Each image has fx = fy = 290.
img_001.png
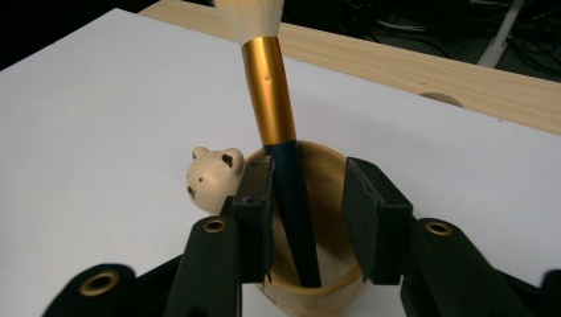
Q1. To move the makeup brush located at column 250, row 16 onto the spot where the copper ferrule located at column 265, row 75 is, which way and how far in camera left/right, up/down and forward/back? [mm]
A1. Right by 5 millimeters, down by 19 millimeters, forward by 6 millimeters

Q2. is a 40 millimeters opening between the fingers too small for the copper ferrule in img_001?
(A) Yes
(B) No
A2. (B) No

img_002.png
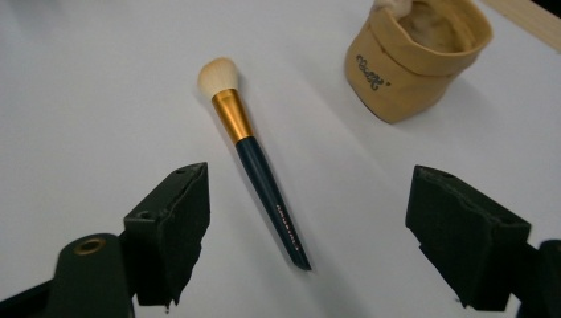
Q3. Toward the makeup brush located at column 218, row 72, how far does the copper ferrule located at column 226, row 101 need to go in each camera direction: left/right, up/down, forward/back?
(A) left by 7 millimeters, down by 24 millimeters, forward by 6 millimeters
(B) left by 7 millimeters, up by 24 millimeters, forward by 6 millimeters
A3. (B) left by 7 millimeters, up by 24 millimeters, forward by 6 millimeters

